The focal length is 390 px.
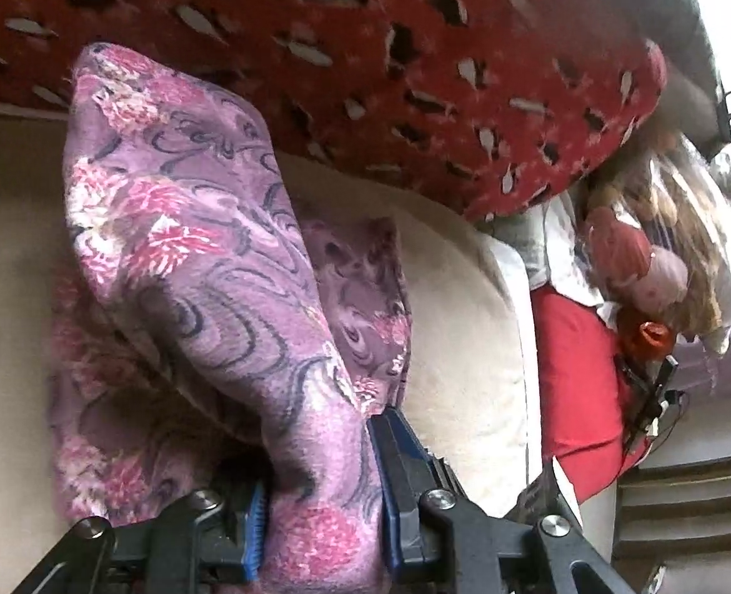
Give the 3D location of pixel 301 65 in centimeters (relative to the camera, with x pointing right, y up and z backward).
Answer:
(-4.5, 18.2, -26.0)

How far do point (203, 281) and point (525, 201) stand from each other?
467mm

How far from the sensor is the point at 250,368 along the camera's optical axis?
0.252ft

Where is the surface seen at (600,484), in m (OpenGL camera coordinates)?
(0.465, -0.345, -0.578)

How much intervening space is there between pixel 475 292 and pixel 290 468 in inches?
12.96

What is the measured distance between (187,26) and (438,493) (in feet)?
1.00

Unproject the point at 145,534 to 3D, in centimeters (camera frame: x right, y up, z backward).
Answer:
(-4.5, -4.9, -6.0)

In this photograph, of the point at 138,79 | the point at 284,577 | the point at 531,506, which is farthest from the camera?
the point at 531,506

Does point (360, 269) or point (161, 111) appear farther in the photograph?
point (360, 269)

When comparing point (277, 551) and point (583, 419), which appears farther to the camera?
point (583, 419)

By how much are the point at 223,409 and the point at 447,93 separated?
31.6cm

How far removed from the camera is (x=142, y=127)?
0.10 meters

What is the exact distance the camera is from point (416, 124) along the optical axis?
0.34 meters

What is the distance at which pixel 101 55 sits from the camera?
0.306ft

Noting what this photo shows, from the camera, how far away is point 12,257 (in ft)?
0.47

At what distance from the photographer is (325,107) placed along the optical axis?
306mm

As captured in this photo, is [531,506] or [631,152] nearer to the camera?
[531,506]

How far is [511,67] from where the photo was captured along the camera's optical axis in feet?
0.88

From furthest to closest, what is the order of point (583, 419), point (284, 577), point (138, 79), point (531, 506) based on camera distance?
point (583, 419), point (531, 506), point (138, 79), point (284, 577)

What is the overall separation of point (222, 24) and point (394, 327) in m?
0.26

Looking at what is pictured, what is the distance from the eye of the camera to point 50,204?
162mm

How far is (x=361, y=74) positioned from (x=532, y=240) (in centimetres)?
43.3

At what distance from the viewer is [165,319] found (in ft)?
0.25
